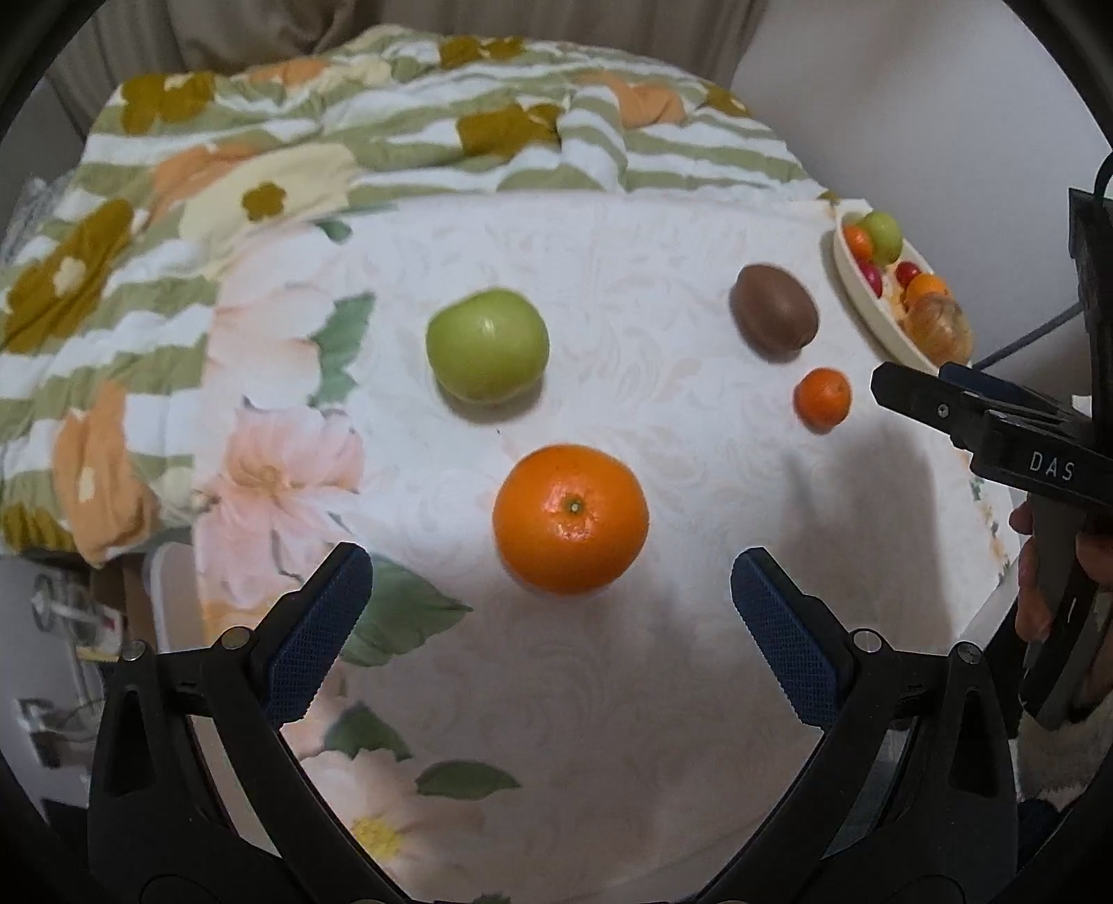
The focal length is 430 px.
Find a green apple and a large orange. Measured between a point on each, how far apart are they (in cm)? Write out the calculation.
Green apple: pixel (487, 354), depth ≈ 16.4 cm
Large orange: pixel (570, 519), depth ≈ 14.3 cm
Offset in the image plane ≈ 6.7 cm
Depth offset = 16.4 - 14.3 = 2.1 cm
Total distance = √(offset in the image plane² + depth offset²) = √(6.7² + 2.1²) = 7.0 cm
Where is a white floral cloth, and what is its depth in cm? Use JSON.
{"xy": [625, 729], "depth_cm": 15.3}
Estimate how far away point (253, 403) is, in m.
0.18
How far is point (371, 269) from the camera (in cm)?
22.1
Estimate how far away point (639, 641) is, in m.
0.17
